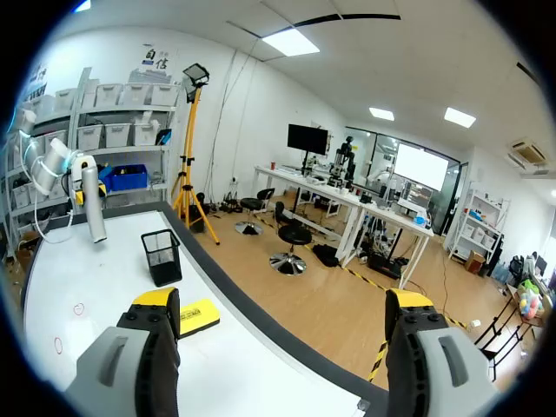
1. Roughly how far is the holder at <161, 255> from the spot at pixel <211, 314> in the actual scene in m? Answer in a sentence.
They're about 0.15 metres apart.
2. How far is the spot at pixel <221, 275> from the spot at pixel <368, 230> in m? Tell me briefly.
~2.72 metres
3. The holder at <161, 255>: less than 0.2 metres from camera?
No.
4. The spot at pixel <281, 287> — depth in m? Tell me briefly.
About 1.47 metres.
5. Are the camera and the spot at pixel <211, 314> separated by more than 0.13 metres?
Yes.
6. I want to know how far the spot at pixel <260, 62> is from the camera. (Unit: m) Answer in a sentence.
It's 2.43 metres away.
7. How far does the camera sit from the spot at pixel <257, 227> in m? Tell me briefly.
Depth: 2.47 metres.
